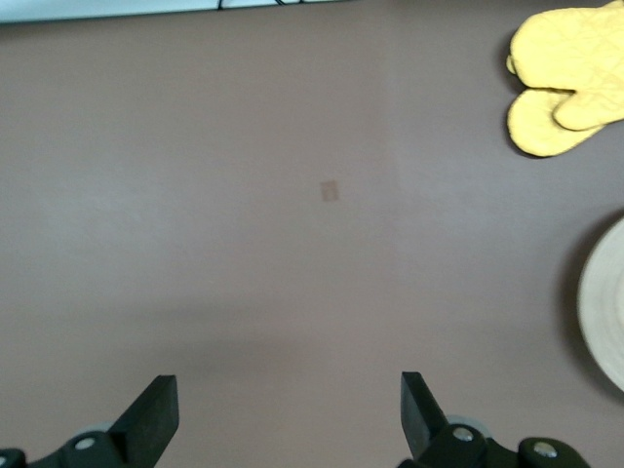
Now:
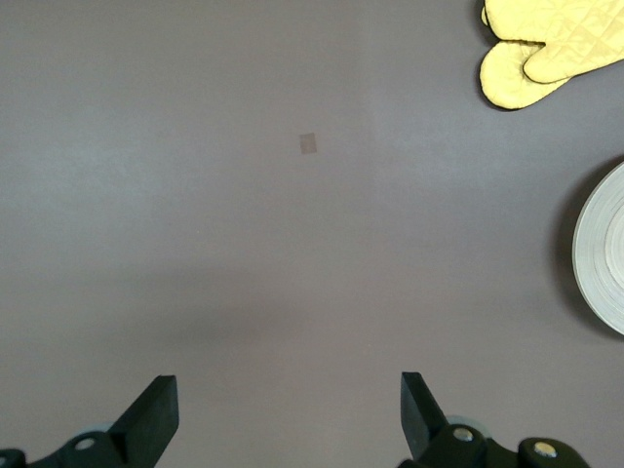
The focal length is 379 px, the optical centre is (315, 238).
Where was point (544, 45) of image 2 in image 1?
[574, 92]
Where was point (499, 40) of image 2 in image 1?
[527, 88]
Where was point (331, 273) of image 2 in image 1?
[352, 328]
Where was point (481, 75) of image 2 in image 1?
[509, 122]
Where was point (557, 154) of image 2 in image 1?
[593, 203]
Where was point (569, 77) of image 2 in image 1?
[603, 124]
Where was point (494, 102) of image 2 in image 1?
[524, 150]
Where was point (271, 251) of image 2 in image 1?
[289, 303]
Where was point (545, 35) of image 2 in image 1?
[575, 83]
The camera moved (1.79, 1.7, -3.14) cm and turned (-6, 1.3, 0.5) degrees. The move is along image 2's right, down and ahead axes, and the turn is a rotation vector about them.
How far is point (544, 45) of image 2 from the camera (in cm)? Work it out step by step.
In image 1: (574, 92)
Lens distortion: small
Without the rotation = (574, 92) rotated by (6, -1.3, -0.5) degrees = (572, 45)
Shift in x = 572 - 544 = 28 px
Pixels from centre = 572 - 315 = 257 px
Depth = (focal length × move right - pixels from centre × move ahead) / shift = (379 × 1.79 - 257 × (-3.14)) / 28 = (678.41 - (-806.98)) / 28 = 1485.39 / 28 = 53.0 cm
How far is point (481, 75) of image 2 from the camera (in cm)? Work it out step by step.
In image 1: (509, 122)
Lens distortion: small
Without the rotation = (509, 122) rotated by (6, -1.3, -0.5) degrees = (504, 77)
Shift in x = 504 - 481 = 23 px
Pixels from centre = 504 - 315 = 189 px
Depth = (focal length × move right - pixels from centre × move ahead) / shift = (379 × 1.79 - 189 × (-3.14)) / 23 = (678.41 - (-593.46)) / 23 = 1271.87 / 23 = 55.3 cm
